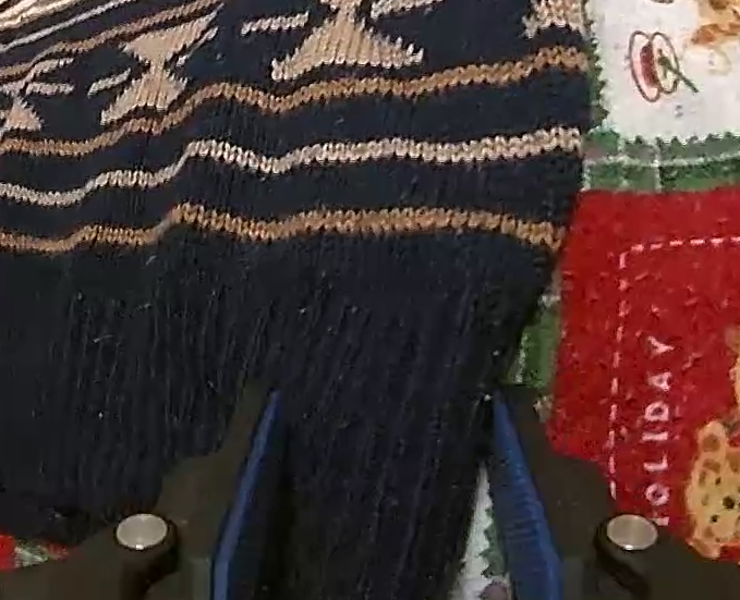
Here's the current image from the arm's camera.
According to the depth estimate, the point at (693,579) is 6.9 centimeters from the camera.
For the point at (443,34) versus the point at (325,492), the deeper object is the point at (443,34).
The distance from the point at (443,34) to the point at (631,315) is 8.3 centimeters.
